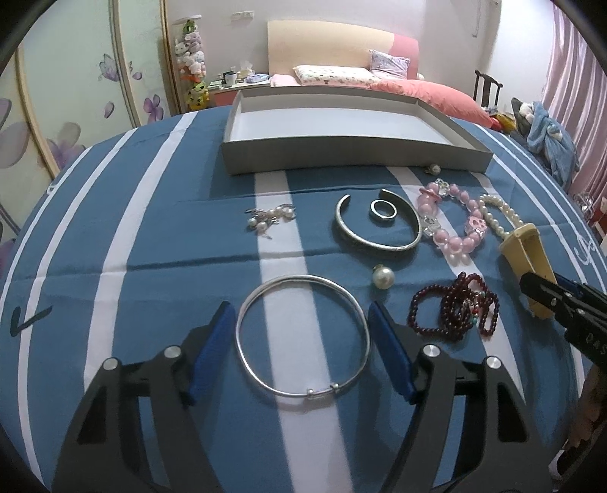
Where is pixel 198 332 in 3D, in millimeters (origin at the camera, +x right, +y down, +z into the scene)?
(-42, 34, 83)

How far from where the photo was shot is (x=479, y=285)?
0.436 feet

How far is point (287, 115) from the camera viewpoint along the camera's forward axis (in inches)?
11.72

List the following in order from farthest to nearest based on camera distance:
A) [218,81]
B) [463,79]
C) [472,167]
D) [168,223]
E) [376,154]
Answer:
[463,79] > [218,81] > [472,167] > [376,154] > [168,223]

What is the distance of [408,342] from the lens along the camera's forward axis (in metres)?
0.08

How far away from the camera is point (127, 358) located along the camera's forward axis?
97mm

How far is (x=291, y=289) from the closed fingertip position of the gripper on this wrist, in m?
0.01

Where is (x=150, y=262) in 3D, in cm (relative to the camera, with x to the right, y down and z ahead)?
(-10.9, 1.0, 14.0)

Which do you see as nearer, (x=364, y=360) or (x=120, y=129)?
(x=364, y=360)

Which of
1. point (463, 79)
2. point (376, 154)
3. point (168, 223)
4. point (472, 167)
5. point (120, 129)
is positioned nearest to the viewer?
point (168, 223)

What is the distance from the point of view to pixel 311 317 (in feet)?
0.40

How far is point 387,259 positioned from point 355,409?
3.77 inches

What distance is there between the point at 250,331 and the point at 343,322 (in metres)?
0.05

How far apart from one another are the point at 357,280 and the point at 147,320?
0.13 meters

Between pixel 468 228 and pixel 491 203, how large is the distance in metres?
0.09

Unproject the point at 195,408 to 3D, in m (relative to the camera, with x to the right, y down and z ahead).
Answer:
(-0.055, 0.081, 0.088)

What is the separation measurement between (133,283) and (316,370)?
131mm

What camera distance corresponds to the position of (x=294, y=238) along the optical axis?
0.513ft

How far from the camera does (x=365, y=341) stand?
0.376 feet

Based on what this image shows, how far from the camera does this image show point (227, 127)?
20.2 cm

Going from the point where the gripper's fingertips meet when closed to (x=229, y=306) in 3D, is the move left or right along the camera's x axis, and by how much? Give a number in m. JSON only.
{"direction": "left", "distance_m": 0.038}

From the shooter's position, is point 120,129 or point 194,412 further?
point 120,129

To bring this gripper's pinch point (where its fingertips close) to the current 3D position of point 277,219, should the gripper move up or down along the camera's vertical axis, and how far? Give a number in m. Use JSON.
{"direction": "up", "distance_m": 0.055}

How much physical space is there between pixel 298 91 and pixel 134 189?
282 millimetres

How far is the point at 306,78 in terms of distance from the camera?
1.40 m

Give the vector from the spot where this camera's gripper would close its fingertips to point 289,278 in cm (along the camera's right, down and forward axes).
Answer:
(-0.8, -1.6, 0.7)

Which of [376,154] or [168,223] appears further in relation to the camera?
[376,154]
